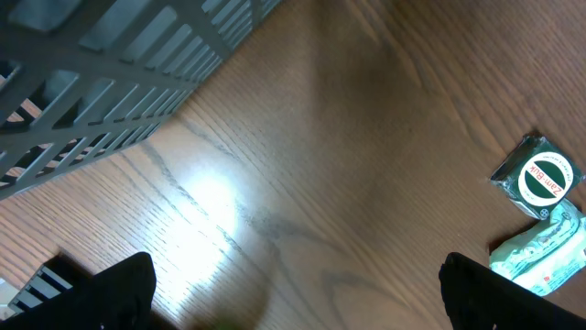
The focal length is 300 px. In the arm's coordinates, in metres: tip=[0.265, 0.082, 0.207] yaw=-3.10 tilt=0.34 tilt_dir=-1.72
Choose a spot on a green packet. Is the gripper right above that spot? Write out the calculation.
Green packet: at (537, 174)
Going straight down, the gripper lands at: (280, 173)
Error right in the picture ≈ 0.258 m
Error up in the picture ≈ 0.003 m
Picture right, in the arm's axes = (cos(yaw), sin(yaw)) = (cos(-3.10), sin(-3.10)) = (-0.999, -0.042)
Picture up, in the arm's axes = (-sin(yaw), cos(yaw)) = (0.042, -0.999)
Move = error right · picture right + error up · picture up = 0.258 · (-0.999, -0.042) + 0.003 · (0.042, -0.999) = (-0.258, -0.014) m
Goal = tip + move = (0.265, 0.082) + (-0.258, -0.014) = (0.007, 0.068) m
Distance to move = √((-0.258)² + (-0.014)²) = 0.258 m
Lined up (within 0.02 m)? 0.258 ≥ 0.02, so no
